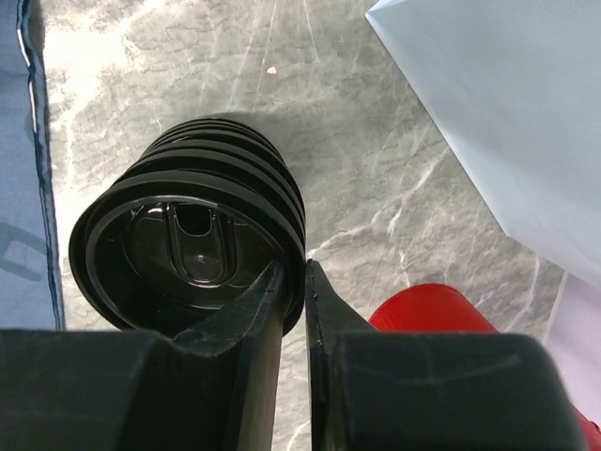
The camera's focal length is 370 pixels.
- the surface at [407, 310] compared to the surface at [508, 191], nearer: the surface at [508, 191]
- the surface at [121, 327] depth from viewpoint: 16 cm
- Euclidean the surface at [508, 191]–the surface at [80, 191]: 27 cm
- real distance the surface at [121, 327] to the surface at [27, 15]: 16 cm
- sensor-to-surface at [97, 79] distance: 20 cm
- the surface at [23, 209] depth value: 21 cm
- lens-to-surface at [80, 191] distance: 22 cm
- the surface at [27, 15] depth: 18 cm
